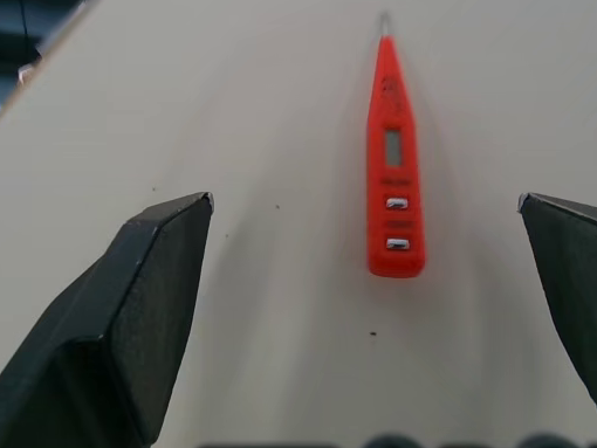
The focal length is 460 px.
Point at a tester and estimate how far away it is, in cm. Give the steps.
Location: (393, 174)
Edges: (366, 155), (416, 153)
Size in the image = √((416 − 366)² + (155 − 153)²) = 50 px
Actual size ≈ 1.7 cm
Distance from the camera = focal length × actual size / size in the image = 460 × 1.7 / 50 = 15.6 cm
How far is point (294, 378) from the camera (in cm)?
12.3
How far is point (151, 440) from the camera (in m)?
0.07
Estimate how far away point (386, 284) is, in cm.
13.8
